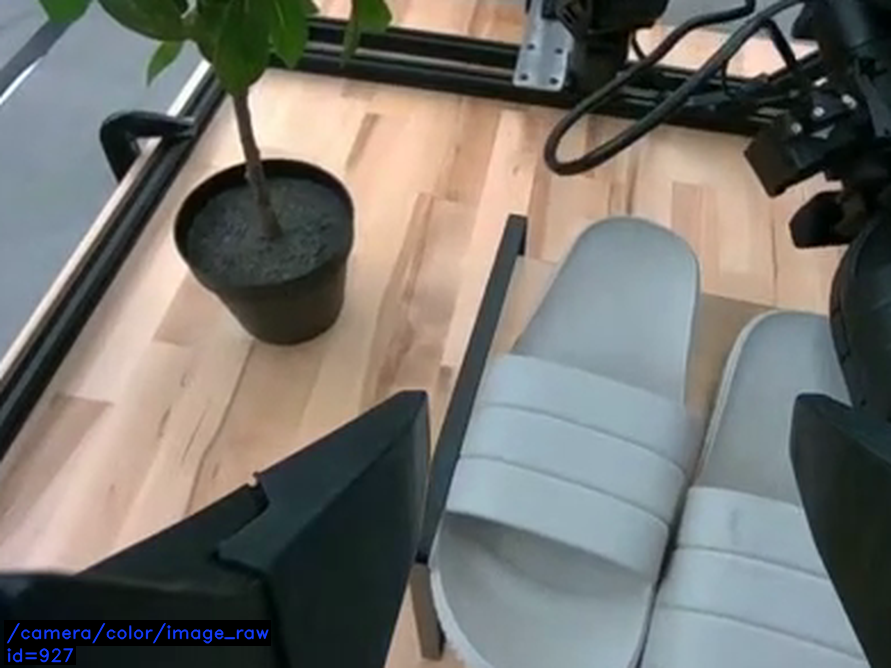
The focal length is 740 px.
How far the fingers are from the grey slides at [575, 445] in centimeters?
21.0
